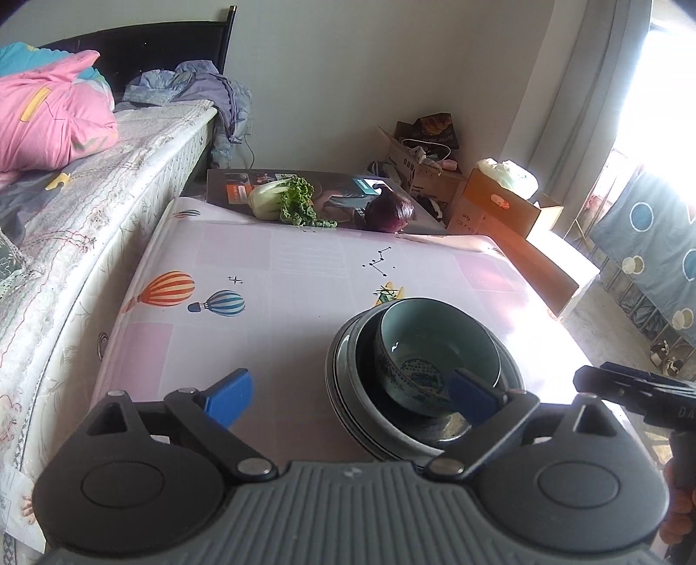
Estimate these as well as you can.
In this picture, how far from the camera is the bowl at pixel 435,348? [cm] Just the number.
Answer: 30.5
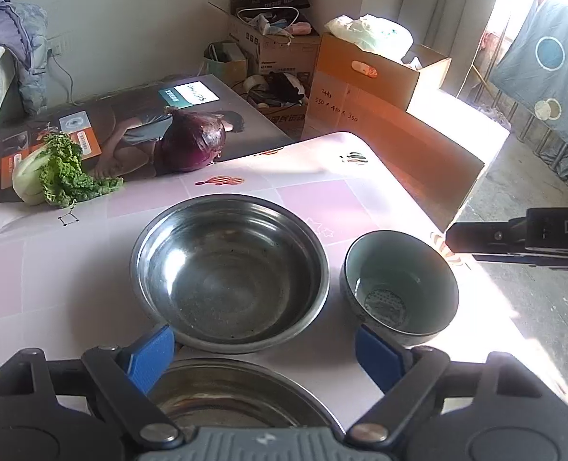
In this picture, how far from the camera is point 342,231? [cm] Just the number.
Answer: 40.4
